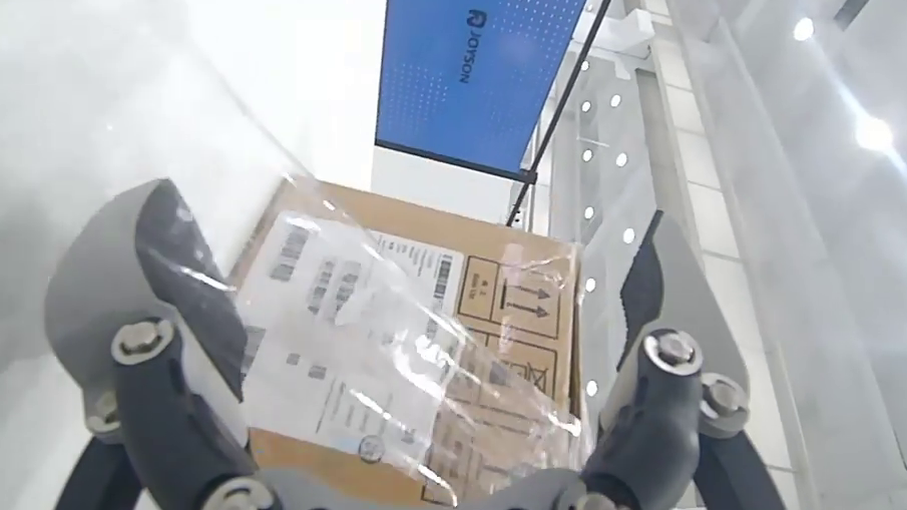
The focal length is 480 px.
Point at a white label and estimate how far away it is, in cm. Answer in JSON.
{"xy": [344, 363], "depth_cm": 20.3}
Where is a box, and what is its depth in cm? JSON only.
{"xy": [504, 283], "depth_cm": 23.7}
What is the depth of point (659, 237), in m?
0.105
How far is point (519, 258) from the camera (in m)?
0.248
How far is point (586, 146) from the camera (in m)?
9.037
